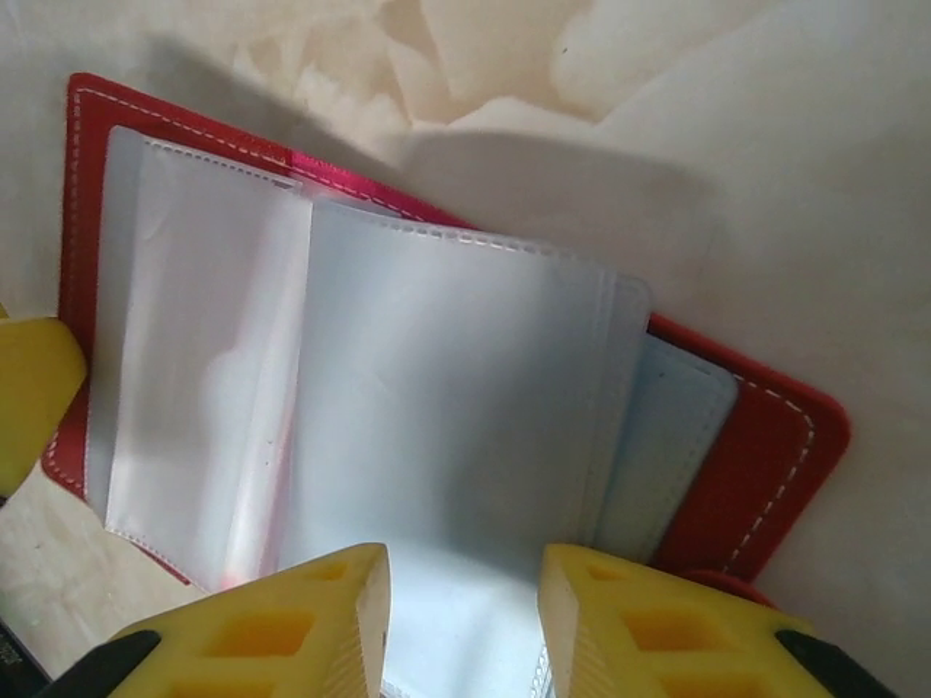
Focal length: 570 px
Estimate the straight-line distance from the gripper tips to the wallet near (335, 367). [mm] A rough figure will do.
42
Is the target, the red card holder near (783, 436), left or right of where the fingers are?
right
Say whether I should move up or down, in my camera's view, to point at the red card holder near (783, 436).
up
